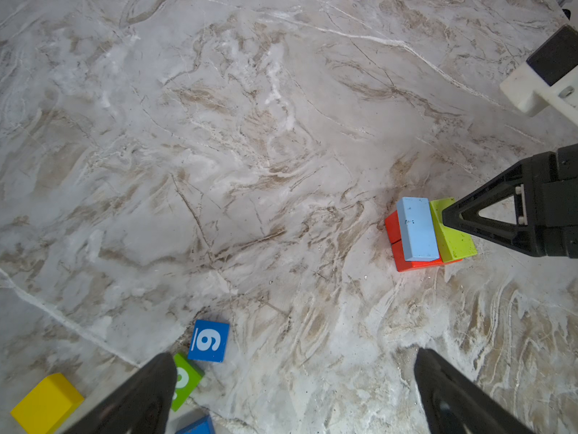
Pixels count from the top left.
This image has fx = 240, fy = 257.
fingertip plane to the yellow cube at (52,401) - 5.3 cm.
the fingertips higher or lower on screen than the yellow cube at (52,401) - Higher.
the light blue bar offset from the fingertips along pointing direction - 14.3 cm.
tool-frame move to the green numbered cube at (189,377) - Left: 8.8 cm, then down: 10.8 cm, then forward: 7.1 cm.
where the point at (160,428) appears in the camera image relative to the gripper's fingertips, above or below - Below.
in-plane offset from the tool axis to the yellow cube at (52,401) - Left: 18.7 cm, then down: 10.7 cm.
